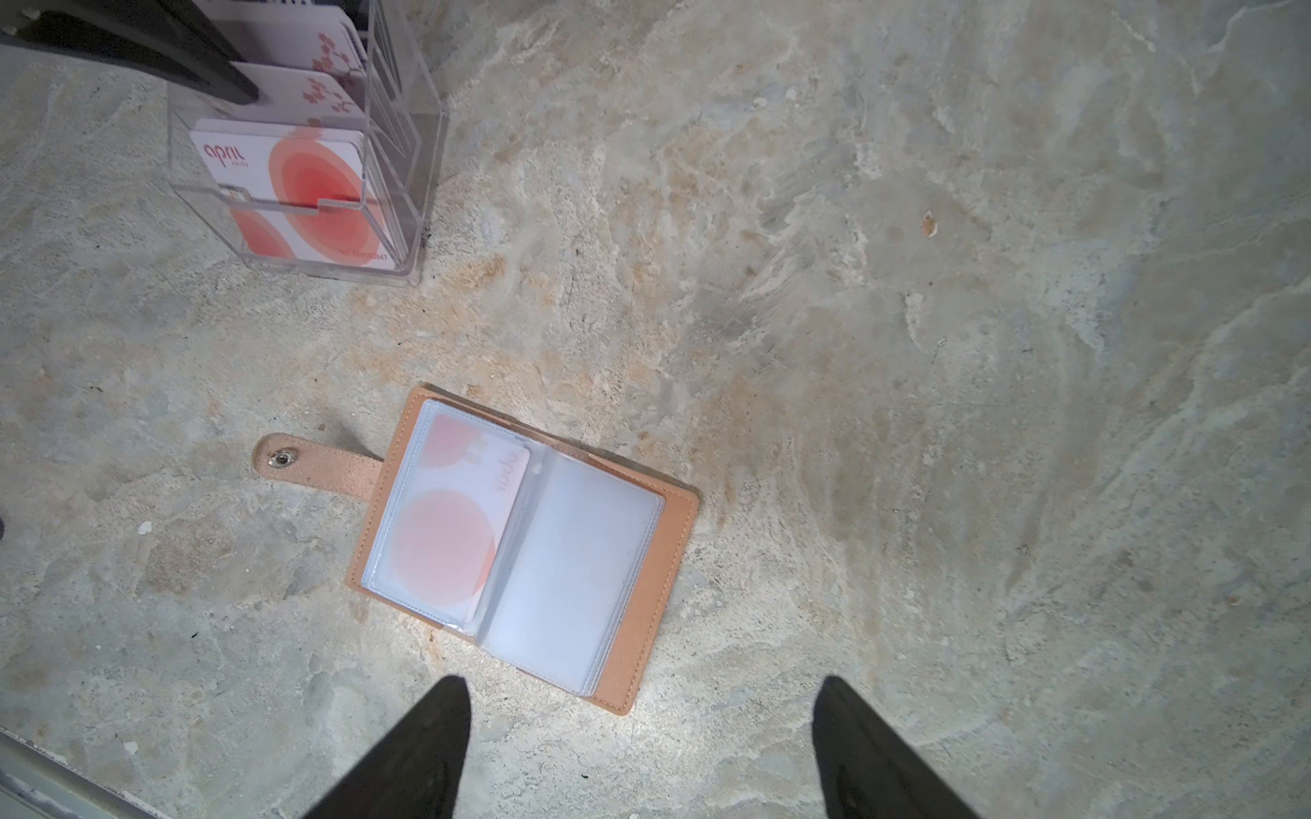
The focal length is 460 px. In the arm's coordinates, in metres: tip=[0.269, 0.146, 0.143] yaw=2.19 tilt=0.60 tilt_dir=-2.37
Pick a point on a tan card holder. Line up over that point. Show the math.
Tan card holder: pixel (562, 609)
Spot straight below the gripper: (666, 582)
Error right in the image ≈ -0.052 m
Error up in the image ≈ -0.013 m
Image right, in the arm's axes = (cos(yaw), sin(yaw)) = (cos(2.19), sin(2.19)) = (-0.580, 0.814)
Image up, in the arm's axes = (-sin(yaw), cos(yaw)) = (-0.814, -0.580)
Move = error right × image right + error up × image up = -0.052 × (-0.580, 0.814) + (-0.013) × (-0.814, -0.580) = (0.041, -0.035) m
Target = tip + move = (0.269, 0.146) + (0.041, -0.035) = (0.310, 0.111) m
Distance to move = √(0.041² + (-0.035)²) = 0.054 m
Lined up already (within 0.02 m)? 0.054 ≥ 0.02, so no
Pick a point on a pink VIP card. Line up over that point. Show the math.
Pink VIP card: pixel (461, 467)
Spot straight below the gripper: (666, 582)
Error right in the image ≈ -0.106 m
Error up in the image ≈ 0.052 m
Image right, in the arm's axes = (cos(yaw), sin(yaw)) = (cos(2.19), sin(2.19)) = (-0.580, 0.814)
Image up, in the arm's axes = (-sin(yaw), cos(yaw)) = (-0.814, -0.580)
Move = error right × image right + error up × image up = -0.106 × (-0.580, 0.814) + 0.052 × (-0.814, -0.580) = (0.019, -0.116) m
Target = tip + move = (0.269, 0.146) + (0.019, -0.116) = (0.288, 0.030) m
Distance to move = √(0.019² + (-0.116)²) = 0.118 m
Lined up already (within 0.02 m)? 0.118 ≥ 0.02, so no
